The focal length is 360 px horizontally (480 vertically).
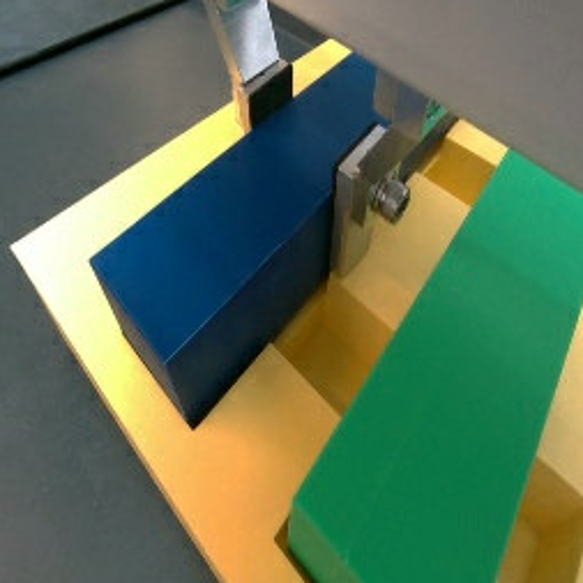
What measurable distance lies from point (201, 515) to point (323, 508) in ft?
0.132

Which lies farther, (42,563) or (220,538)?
(42,563)

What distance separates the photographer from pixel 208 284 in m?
0.096

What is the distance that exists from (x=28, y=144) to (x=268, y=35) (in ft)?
0.731

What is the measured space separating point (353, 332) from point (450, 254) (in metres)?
0.047

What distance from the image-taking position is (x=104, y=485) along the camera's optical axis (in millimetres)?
147

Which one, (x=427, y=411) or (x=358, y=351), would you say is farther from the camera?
(x=358, y=351)

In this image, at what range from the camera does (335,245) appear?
0.418 ft

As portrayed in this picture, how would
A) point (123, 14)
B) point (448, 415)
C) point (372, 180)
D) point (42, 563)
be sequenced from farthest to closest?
1. point (123, 14)
2. point (42, 563)
3. point (372, 180)
4. point (448, 415)

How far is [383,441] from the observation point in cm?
8.0

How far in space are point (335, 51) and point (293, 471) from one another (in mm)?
198

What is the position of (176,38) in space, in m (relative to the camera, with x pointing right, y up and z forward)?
(-0.114, 0.189, 0.351)

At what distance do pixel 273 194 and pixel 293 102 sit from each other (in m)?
0.041

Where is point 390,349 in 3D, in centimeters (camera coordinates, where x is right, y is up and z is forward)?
(2.5, -1.1, 9.2)

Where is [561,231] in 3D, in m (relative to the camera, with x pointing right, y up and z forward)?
(0.087, 0.014, 0.116)

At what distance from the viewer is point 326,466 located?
3.01 inches

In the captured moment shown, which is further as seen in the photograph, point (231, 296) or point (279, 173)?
point (279, 173)

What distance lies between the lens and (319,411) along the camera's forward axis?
0.112 metres

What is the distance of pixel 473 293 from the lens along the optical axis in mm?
102

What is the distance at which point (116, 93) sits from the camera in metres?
0.296

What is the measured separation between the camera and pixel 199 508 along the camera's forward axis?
0.096m

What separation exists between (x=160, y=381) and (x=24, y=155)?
23.0 centimetres

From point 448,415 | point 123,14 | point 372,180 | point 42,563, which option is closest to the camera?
point 448,415
